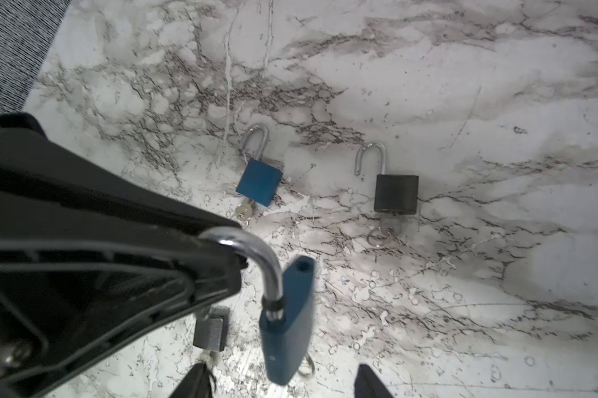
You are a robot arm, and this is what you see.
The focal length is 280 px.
Would the NumPy slice img[:, :img.shape[1] // 2] include the small black padlock at (397,187)?
no
If the arm picks up the small black padlock at (397,187) and sets it down on the blue padlock at (260,178), is its sideways motion in the image leftward?
yes
